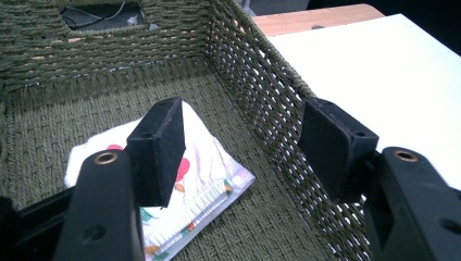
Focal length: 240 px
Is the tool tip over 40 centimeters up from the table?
nope

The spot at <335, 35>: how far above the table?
0.0 centimeters

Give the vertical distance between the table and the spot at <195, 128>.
3.2 centimeters

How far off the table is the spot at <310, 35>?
0.0 centimeters

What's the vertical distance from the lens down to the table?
24.8 centimeters

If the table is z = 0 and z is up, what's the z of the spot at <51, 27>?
8.4 centimeters

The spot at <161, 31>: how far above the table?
6.3 centimeters

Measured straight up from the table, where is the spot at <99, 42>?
6.1 centimeters

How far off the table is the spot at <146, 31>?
6.7 centimeters

